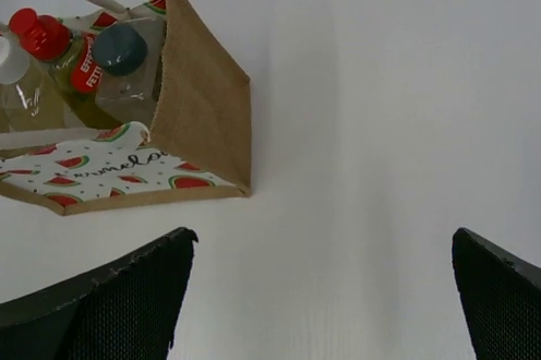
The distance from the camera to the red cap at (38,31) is 276 mm.
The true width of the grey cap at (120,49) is 34 mm.
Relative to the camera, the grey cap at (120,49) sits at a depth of 287 mm.
